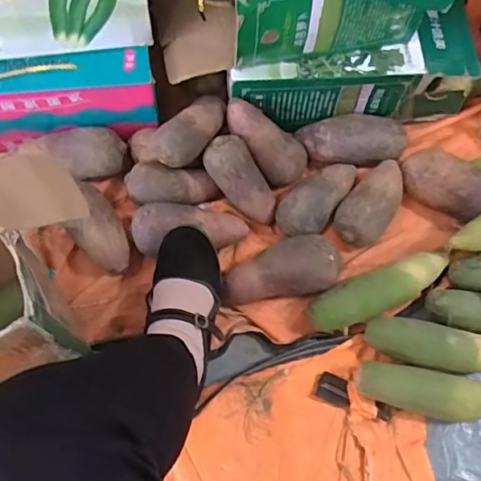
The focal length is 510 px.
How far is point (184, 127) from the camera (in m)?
0.69
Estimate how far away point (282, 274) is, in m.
0.67
